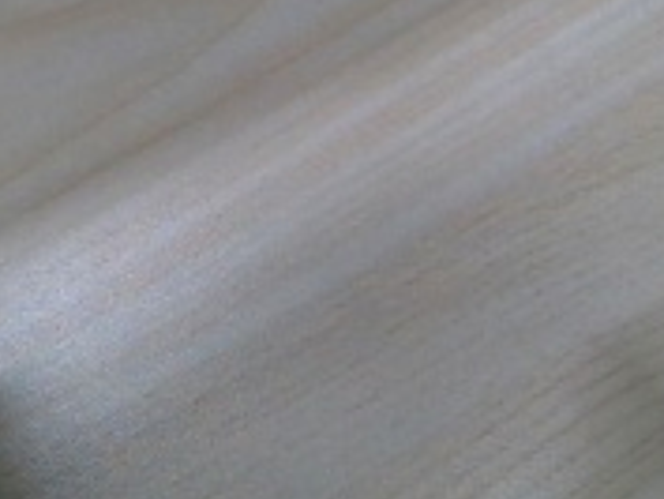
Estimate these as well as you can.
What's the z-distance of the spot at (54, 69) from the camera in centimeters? 17.3 cm
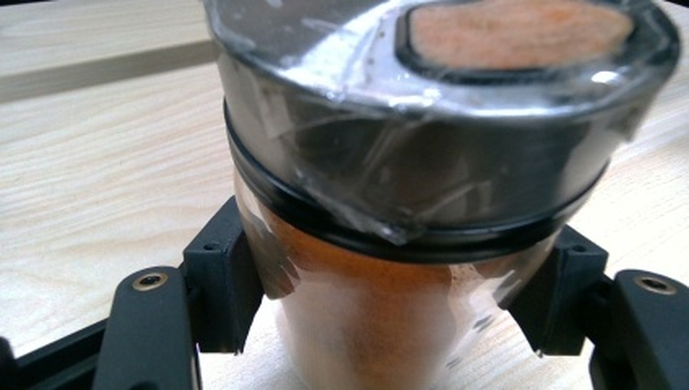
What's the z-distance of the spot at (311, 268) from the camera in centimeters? 6.3 cm
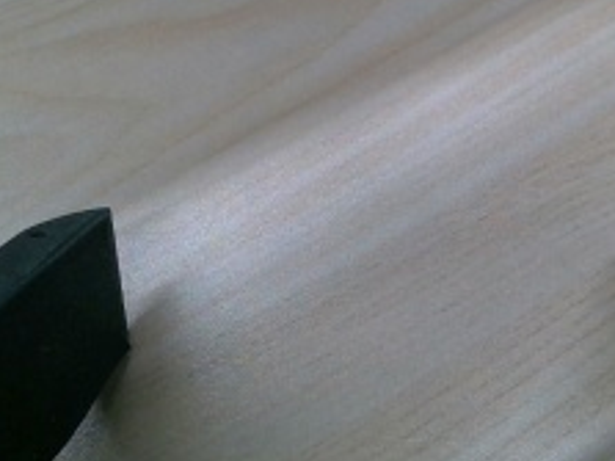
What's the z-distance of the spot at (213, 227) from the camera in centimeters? 15.4 cm
